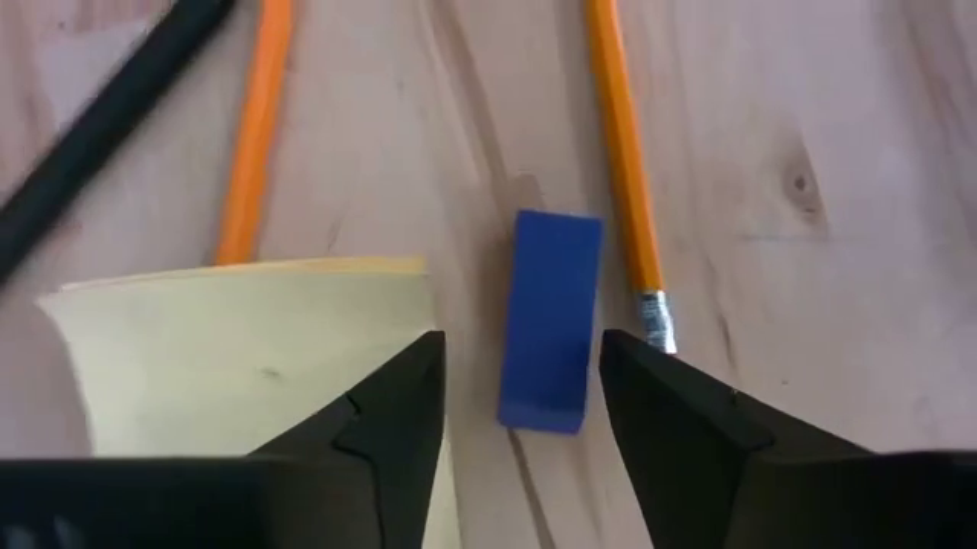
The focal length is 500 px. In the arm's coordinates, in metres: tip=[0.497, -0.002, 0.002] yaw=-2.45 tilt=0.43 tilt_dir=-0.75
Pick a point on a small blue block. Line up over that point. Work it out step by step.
Small blue block: pixel (551, 319)
Going straight down, the gripper lands at: (534, 358)
Error right in the image: about 0.004 m
Error up in the image: about 0.008 m
Image right, in the arm's axes = (cos(yaw), sin(yaw)) = (cos(-2.45), sin(-2.45)) = (-0.770, -0.638)
Image up, in the arm's axes = (-sin(yaw), cos(yaw)) = (0.638, -0.770)
Move = error right * image right + error up * image up = 0.004 * (-0.770, -0.638) + 0.008 * (0.638, -0.770) = (0.002, -0.009) m
New position = tip + move = (0.497, -0.002) + (0.002, -0.009) = (0.499, -0.011) m
Distance to move = sqrt(0.002^2 + (-0.009)^2) = 0.009 m
Lined up to begin with (within 0.02 m)? 0.009 < 0.02, so yes
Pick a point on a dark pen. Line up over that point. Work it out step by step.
Dark pen: pixel (106, 124)
Going straight down, the gripper lands at: (534, 358)
Error right in the image: about -0.100 m
Error up in the image: about 0.054 m
Image right, in the arm's axes = (cos(yaw), sin(yaw)) = (cos(-2.45), sin(-2.45)) = (-0.770, -0.638)
Image up, in the arm's axes = (-sin(yaw), cos(yaw)) = (0.638, -0.770)
Move = error right * image right + error up * image up = -0.100 * (-0.770, -0.638) + 0.054 * (0.638, -0.770) = (0.111, 0.022) m
New position = tip + move = (0.497, -0.002) + (0.111, 0.022) = (0.608, 0.020) m
Distance to move = sqrt(0.111^2 + 0.022^2) = 0.113 m
Lined up to begin with (within 0.02 m)? 0.113 >= 0.02, so no
